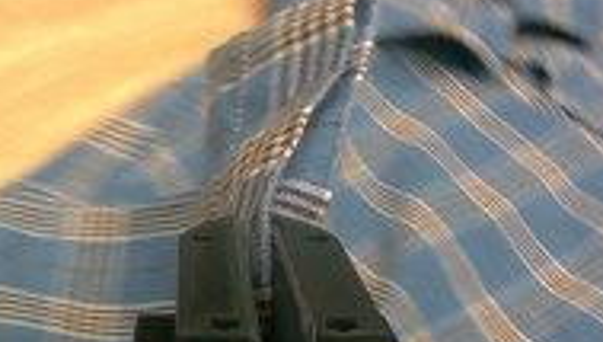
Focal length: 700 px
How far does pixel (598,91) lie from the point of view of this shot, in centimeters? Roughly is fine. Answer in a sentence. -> The distance from the camera to pixel (598,91) is 33 cm.
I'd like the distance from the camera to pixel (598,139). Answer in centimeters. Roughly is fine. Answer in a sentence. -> The camera sees pixel (598,139) at a depth of 30 cm.
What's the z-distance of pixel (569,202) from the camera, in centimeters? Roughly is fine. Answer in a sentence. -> The camera sees pixel (569,202) at a depth of 28 cm.
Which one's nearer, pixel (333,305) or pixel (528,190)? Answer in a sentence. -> Comparing how far pixel (333,305) and pixel (528,190) are from the camera, the nearer is pixel (333,305).
